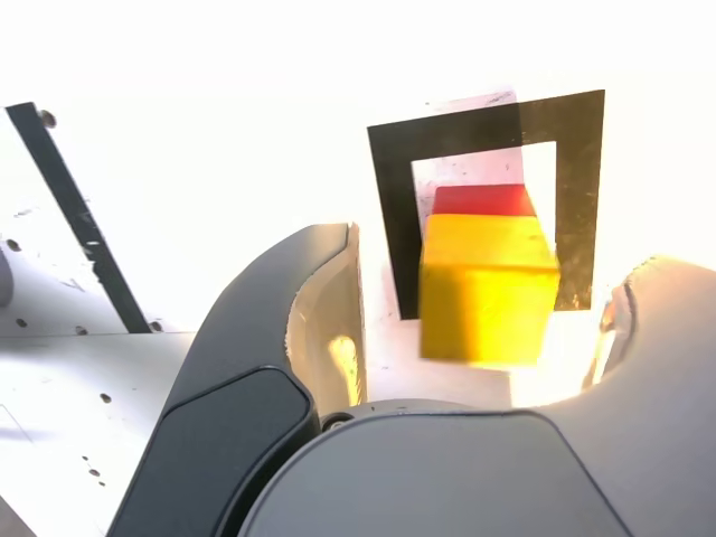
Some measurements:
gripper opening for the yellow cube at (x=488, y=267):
4.0 cm.
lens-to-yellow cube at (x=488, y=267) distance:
13.2 cm.
